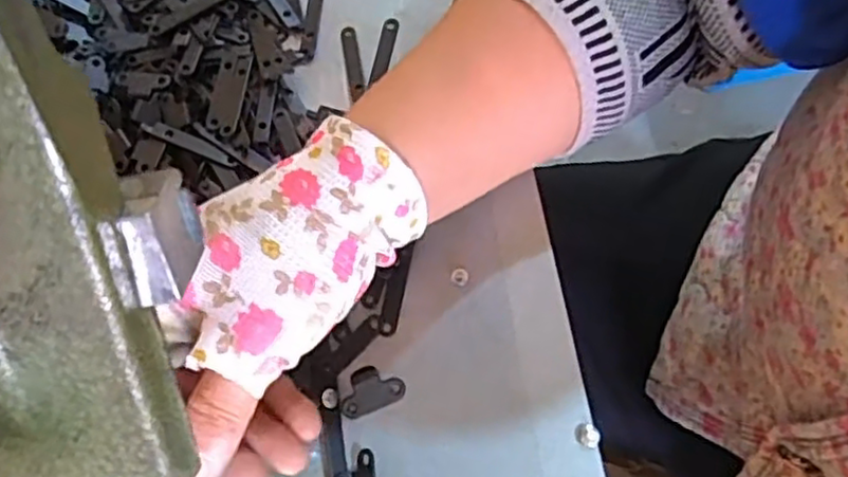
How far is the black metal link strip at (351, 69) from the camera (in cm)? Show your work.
Opposite edges: (345, 26), (357, 100)
Actual size ≈ 4.0 cm
Size in the image = √((357 − 345)² + (100 − 26)²) = 75 px
Focal length ≈ 720 px
Distance = focal length × actual size ÷ size in the image = 720 × 4.0 ÷ 75 = 38.4 cm
